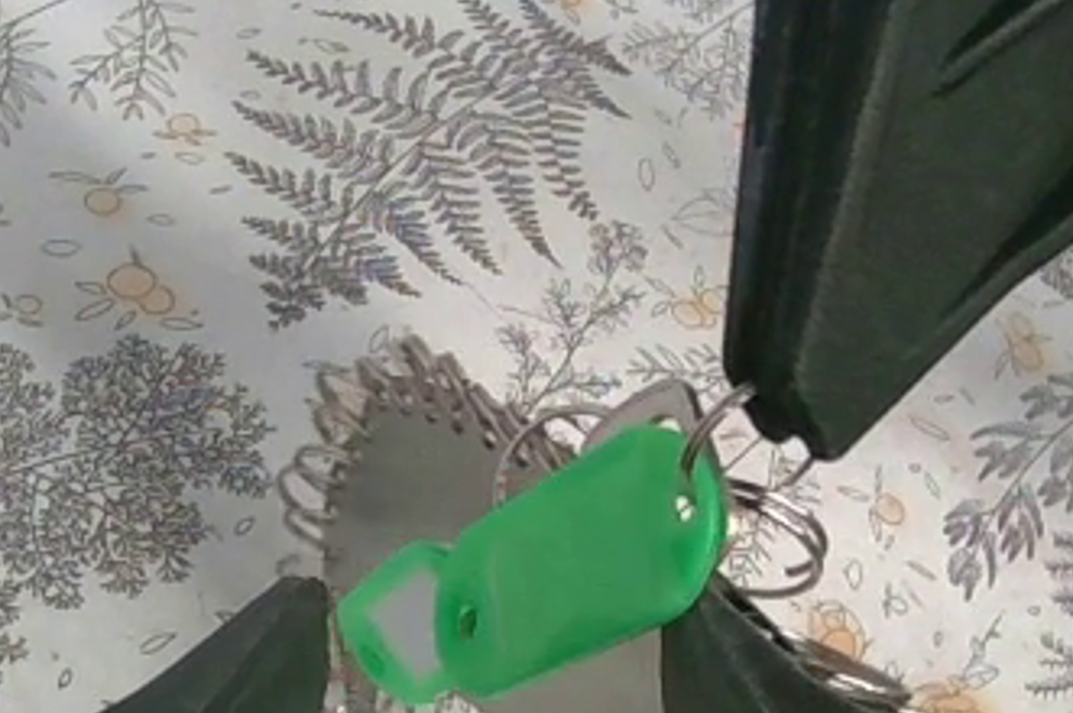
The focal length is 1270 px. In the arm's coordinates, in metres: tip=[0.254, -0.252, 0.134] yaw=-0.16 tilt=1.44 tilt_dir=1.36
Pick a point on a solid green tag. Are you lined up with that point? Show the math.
Solid green tag: at (594, 559)
Spot straight below the gripper: (481, 611)
Gap right in the image ≈ 0.008 m
Gap up in the image ≈ 0.001 m
Image right, in the arm's axes = (cos(yaw), sin(yaw)) = (cos(-0.16), sin(-0.16)) = (0.987, -0.159)
Image up, in the arm's axes = (-sin(yaw), cos(yaw)) = (0.159, 0.987)
Move = gap right × image right + gap up × image up = 0.008 × (0.987, -0.159) + 0.001 × (0.159, 0.987) = (0.008, 0.000) m
Target = tip + move = (0.254, -0.252) + (0.008, 0.000) = (0.262, -0.252) m
Distance to move = √(0.008² + 0.000²) = 0.008 m
Lined up (within 0.02 m)? 0.008 < 0.02, so yes
